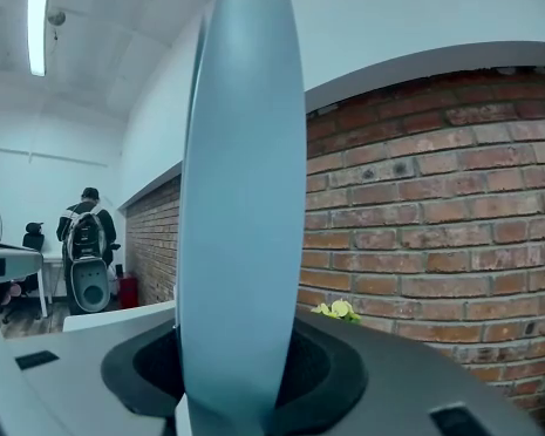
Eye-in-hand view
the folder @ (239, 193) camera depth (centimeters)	6.0
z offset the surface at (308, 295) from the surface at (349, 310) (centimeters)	21.5
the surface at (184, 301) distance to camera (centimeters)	5.5
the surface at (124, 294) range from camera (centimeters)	153.1
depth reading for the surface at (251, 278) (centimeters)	6.1
